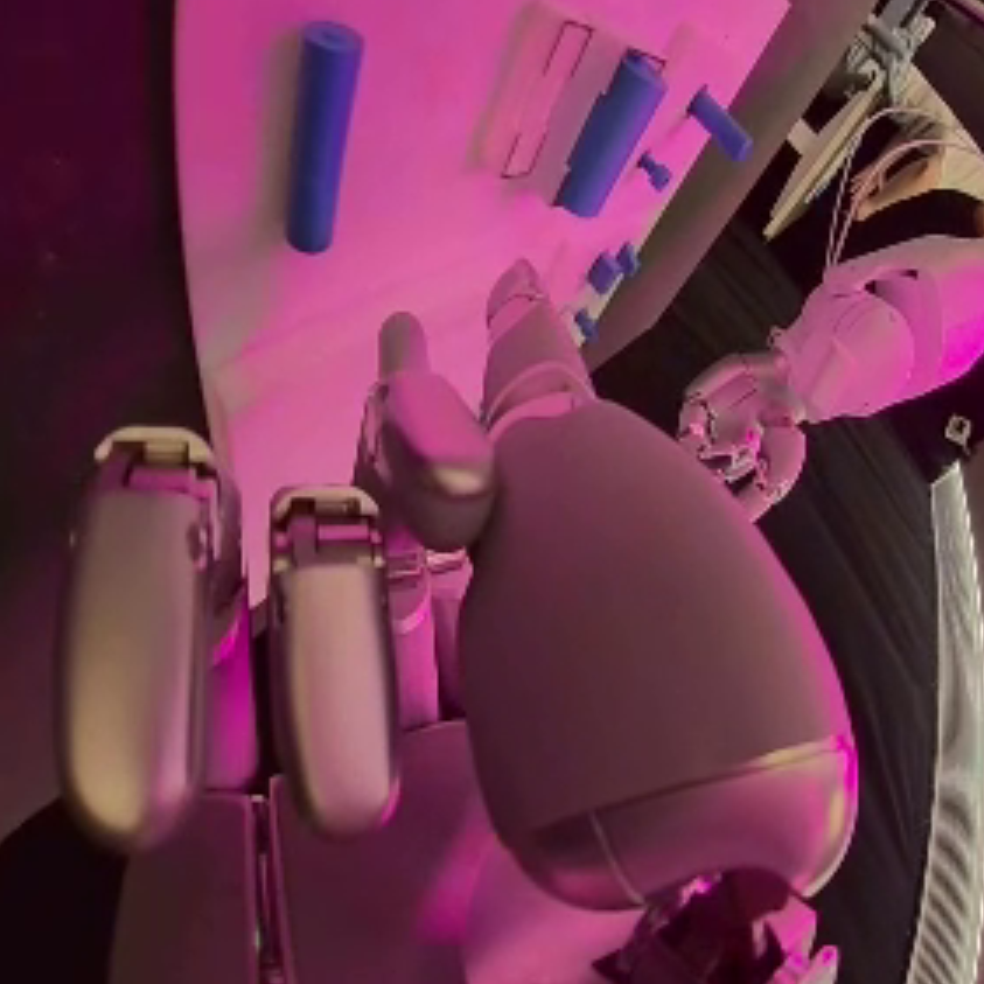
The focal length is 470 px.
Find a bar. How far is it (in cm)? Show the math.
Position in the image: (323, 134)
Endpoints: (298, 251), (336, 24)
Size in the image = √((336 − 298)² + (251 − 24)²) = 230 px
Real size ≈ 5.0 cm
Distance = focal length × real size / size in the image = 470 × 5.0 / 230 = 10.2 cm
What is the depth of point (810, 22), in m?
0.319
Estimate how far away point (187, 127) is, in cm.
8.3
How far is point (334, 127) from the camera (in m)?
0.098
